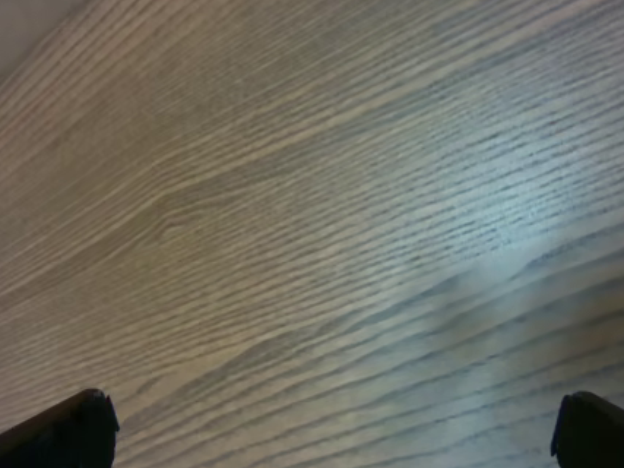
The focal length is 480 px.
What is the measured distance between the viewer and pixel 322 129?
9.71 inches

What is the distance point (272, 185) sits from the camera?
0.26 metres

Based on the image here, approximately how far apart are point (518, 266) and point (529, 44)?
0.10 m

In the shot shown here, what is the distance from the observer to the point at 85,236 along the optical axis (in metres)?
0.33

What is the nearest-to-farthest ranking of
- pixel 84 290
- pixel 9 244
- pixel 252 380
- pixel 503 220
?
pixel 503 220 < pixel 252 380 < pixel 84 290 < pixel 9 244

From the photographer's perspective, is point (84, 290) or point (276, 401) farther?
point (84, 290)

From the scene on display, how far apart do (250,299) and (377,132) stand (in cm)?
11.3

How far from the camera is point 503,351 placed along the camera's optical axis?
20.4 cm

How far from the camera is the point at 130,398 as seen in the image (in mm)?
303

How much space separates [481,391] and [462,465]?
0.118ft

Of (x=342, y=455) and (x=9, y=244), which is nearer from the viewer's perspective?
(x=342, y=455)

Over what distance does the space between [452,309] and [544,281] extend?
4.1 cm

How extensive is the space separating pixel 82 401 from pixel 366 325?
0.16 meters

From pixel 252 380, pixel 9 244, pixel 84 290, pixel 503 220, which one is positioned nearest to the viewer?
pixel 503 220

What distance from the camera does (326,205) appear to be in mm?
244

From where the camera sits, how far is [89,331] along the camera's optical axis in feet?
1.05

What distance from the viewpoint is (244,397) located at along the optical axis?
0.26m

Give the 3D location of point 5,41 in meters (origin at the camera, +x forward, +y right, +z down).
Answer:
(0.343, -0.215, -0.135)

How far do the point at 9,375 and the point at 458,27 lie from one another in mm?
381

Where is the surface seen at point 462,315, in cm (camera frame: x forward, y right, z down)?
(21.2, 6.9, 3.7)

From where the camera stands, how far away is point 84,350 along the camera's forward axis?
323 mm

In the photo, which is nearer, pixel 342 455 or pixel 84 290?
pixel 342 455

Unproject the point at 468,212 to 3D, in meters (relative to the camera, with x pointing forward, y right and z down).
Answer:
(0.212, 0.071, -0.010)
